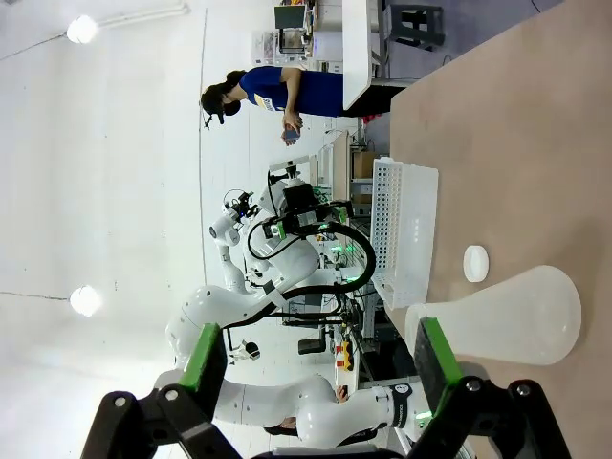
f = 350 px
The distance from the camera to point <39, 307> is 153.6 in.
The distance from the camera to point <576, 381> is 9.7 in.
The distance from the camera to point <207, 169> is 156.3 in.
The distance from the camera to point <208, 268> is 166.2 in.
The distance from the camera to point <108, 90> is 140.3 in.
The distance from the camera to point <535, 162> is 12.9 in.
